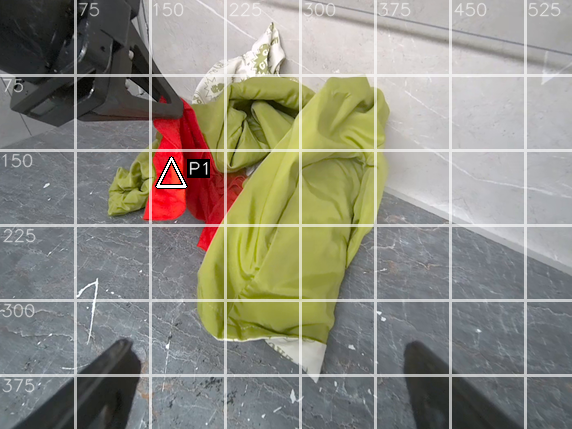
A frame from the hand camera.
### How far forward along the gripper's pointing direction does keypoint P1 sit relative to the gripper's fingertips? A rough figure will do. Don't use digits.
one hundred seventy-three millimetres

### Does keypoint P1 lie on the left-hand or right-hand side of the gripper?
left

